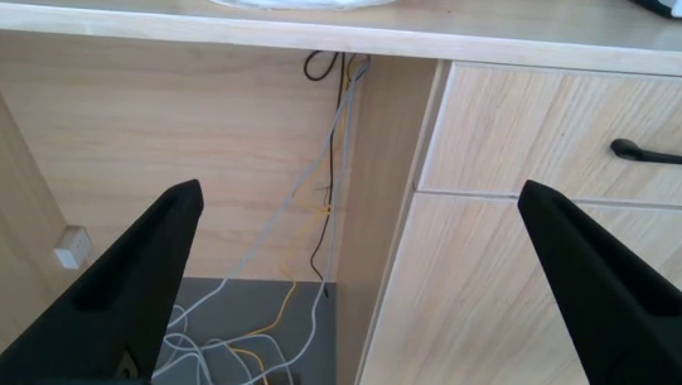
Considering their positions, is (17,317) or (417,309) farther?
(17,317)

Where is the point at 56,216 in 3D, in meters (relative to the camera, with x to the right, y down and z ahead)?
(-0.653, 0.055, 0.925)

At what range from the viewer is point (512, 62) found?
10.72 inches

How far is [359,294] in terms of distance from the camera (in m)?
0.604

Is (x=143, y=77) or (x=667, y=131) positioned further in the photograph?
(x=143, y=77)

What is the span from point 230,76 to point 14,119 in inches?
17.50

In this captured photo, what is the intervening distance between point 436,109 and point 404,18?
0.217 feet

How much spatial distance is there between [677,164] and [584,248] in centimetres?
28.5

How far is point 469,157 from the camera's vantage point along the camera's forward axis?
0.324m

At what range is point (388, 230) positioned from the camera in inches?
16.44

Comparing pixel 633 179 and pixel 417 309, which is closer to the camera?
pixel 633 179

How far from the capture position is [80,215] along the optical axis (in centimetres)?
96.2

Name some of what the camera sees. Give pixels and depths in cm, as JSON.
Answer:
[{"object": "drawer handle", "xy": [673, 155], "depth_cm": 30.8}]

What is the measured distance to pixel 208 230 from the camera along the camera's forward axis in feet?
3.259

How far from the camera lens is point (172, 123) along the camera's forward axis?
800mm

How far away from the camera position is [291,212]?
95.7 centimetres

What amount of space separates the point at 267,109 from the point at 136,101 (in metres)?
0.245

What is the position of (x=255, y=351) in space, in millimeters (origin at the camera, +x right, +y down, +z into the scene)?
(-202, 376, 957)
